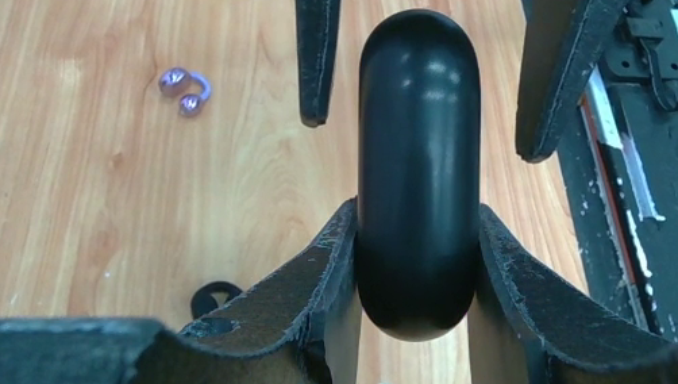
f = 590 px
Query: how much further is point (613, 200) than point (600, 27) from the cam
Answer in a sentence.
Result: Point (613, 200) is more remote from the camera than point (600, 27) by 9.6 in.
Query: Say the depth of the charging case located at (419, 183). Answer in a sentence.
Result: The distance between the lens and the charging case located at (419, 183) is 4.1 in.
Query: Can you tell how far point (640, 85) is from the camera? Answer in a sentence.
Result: The range from the camera to point (640, 85) is 15.3 in.
